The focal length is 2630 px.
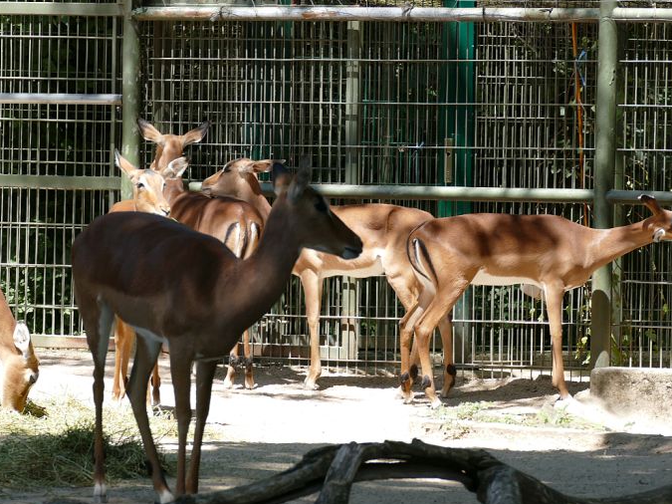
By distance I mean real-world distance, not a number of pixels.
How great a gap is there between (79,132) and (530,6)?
5.40 m

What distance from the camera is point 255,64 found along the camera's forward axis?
2347 centimetres

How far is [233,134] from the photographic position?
23923 mm

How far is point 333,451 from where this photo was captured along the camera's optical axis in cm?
995

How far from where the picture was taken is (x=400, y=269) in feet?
71.6

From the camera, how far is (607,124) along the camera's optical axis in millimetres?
21267

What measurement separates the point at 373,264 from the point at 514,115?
190 cm

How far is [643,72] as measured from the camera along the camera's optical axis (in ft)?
71.9

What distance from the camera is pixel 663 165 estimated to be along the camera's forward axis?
21.6 m

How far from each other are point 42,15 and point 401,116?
3538mm

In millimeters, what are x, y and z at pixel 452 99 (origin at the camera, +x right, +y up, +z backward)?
(1012, 1329, -22888)

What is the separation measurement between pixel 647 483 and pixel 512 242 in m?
7.56

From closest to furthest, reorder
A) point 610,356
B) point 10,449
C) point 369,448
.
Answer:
point 369,448 → point 10,449 → point 610,356

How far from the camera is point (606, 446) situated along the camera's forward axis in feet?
52.3

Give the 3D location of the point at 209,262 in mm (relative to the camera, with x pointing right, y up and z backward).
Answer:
(-557, -46, -11562)

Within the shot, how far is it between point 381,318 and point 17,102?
3.77 m

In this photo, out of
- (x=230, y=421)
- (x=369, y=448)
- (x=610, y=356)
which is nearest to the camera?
(x=369, y=448)

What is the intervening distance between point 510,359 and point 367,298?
1610 millimetres

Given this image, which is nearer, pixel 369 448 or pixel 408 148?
pixel 369 448

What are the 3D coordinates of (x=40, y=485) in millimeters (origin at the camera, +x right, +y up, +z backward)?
(-1438, -1136, -12741)

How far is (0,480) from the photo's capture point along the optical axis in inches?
504

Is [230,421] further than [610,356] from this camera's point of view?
No

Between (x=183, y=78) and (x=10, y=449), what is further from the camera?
(x=183, y=78)
